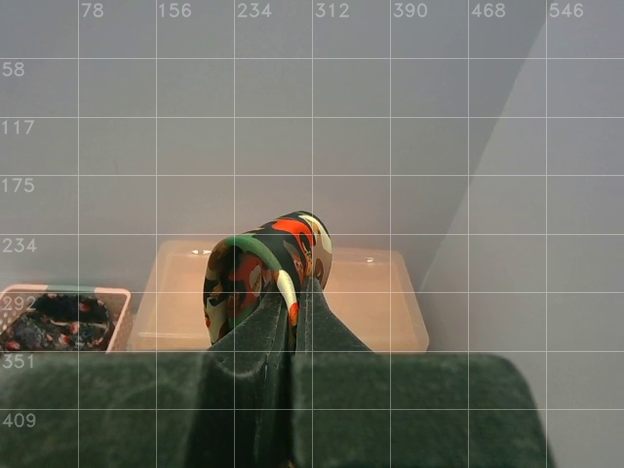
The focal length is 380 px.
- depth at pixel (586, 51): 378 millimeters
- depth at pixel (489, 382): 32 millimeters
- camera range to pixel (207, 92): 463 millimeters
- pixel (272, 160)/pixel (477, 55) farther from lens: pixel (272, 160)
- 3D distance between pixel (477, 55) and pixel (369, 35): 133 millimeters
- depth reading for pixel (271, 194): 574 millimeters
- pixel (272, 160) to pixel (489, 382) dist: 521 millimeters
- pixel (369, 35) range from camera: 431 millimeters
